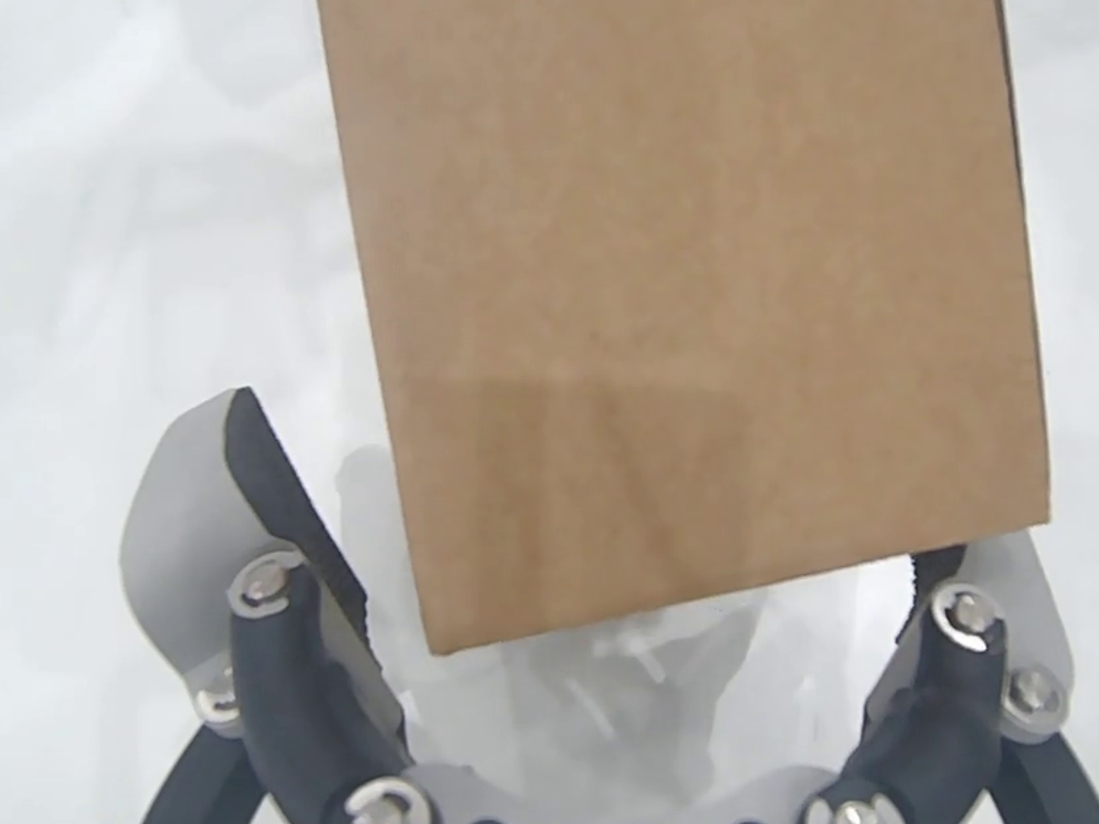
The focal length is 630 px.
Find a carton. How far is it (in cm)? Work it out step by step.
Pixel: (679, 169)
Edge pixels: (347, 185), (1008, 83)
Size in the image = √((1008 - 347)² + (185 - 83)²) = 669 px
Physical size ≈ 8.3 cm
Depth = focal length · physical size / size in the image = 630 · 8.3 / 669 = 7.8 cm
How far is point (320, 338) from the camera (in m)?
0.16
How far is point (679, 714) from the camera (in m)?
0.15
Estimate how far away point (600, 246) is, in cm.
7.4
